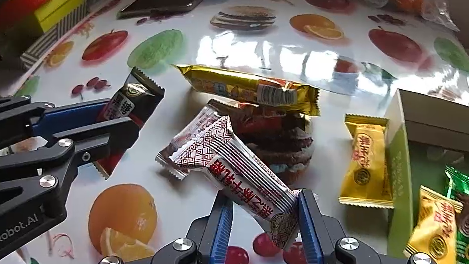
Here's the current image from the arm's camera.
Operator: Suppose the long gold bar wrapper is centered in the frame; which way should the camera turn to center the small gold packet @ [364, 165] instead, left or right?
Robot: right
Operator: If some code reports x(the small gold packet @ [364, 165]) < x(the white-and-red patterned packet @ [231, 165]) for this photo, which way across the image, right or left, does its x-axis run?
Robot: left
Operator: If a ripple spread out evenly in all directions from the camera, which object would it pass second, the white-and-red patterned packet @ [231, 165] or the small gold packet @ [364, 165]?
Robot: the small gold packet
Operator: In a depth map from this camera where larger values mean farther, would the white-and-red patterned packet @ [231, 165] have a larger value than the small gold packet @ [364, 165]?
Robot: no
